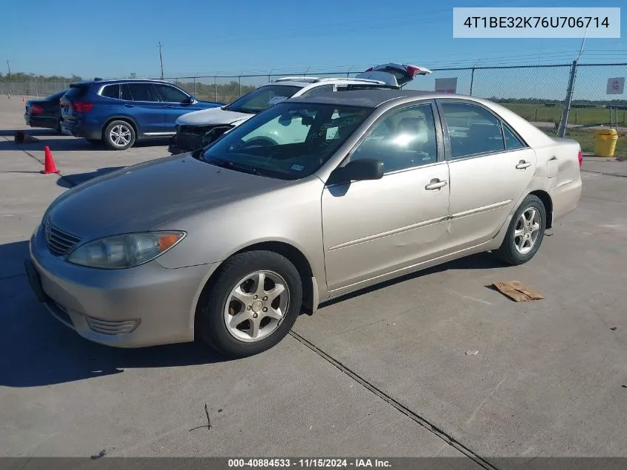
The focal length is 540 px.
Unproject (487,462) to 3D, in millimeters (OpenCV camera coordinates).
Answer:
(817, 1070, 2528)

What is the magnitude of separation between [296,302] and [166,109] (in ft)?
35.2

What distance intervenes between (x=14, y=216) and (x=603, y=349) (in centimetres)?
631

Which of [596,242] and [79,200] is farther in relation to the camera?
[596,242]

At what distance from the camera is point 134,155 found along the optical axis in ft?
38.9

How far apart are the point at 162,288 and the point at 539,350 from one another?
2440mm

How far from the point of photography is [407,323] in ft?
12.8

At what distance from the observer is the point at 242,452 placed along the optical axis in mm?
2578

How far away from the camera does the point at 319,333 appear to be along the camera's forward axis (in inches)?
148

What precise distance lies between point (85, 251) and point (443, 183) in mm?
2589

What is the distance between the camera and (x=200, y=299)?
316 cm

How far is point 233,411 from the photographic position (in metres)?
2.88

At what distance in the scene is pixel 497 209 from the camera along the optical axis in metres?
4.63

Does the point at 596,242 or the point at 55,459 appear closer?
the point at 55,459

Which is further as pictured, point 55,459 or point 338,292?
point 338,292

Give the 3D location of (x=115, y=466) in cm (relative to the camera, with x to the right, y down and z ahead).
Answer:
(-91, 107, 248)

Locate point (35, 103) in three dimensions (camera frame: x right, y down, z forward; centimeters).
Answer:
(-764, -361, 1479)

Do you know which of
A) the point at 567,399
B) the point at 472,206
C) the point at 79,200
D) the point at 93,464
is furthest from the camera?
the point at 472,206

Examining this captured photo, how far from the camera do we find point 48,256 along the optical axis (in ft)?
10.7

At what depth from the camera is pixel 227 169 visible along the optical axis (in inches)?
155

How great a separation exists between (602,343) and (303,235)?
216cm

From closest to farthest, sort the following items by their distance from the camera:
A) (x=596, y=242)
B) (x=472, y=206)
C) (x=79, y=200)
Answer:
1. (x=79, y=200)
2. (x=472, y=206)
3. (x=596, y=242)

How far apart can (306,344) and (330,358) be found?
25cm
